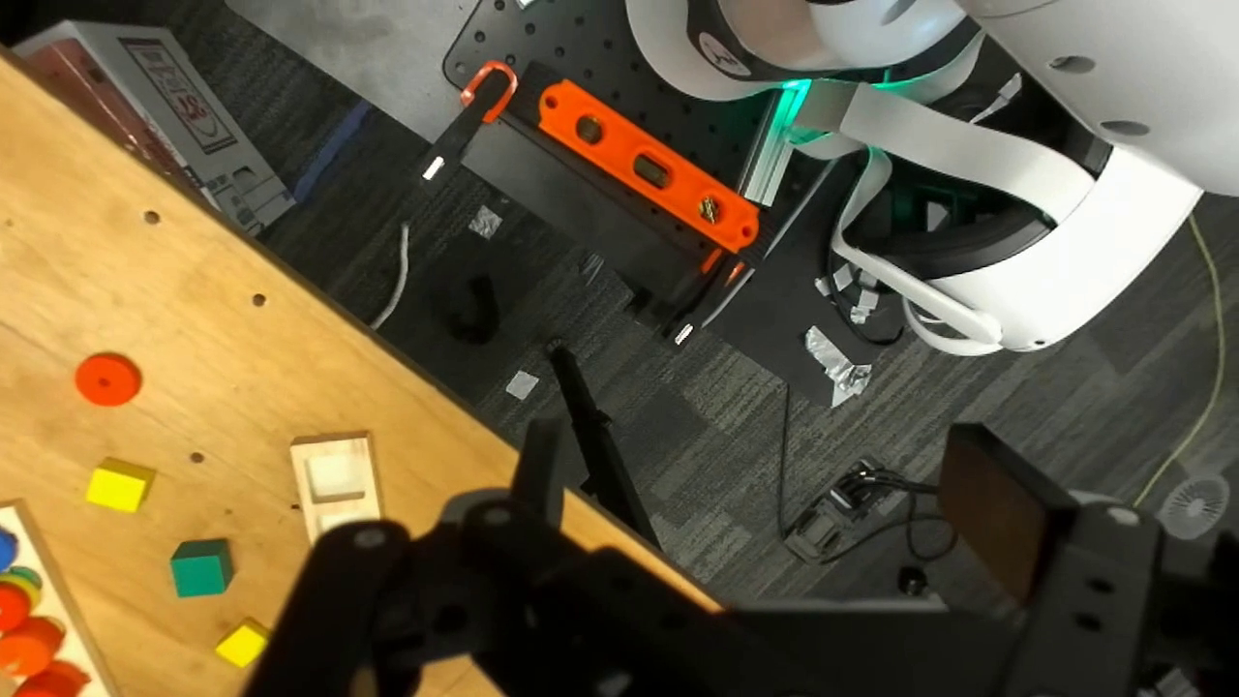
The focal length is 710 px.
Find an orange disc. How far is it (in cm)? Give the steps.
Position in the image: (109, 376)
Opposite edges: (108, 353), (108, 406)
Size in pixels = 406 - 353 = 53 px
Physical size ≈ 3.7 cm
Distance from the camera = focal length × physical size / size in pixels = 710 × 3.7 / 53 = 49.6 cm
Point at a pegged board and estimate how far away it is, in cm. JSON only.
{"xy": [58, 608], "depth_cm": 52.3}
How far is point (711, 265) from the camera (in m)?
0.59
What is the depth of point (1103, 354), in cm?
178.0
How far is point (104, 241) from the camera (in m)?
0.46
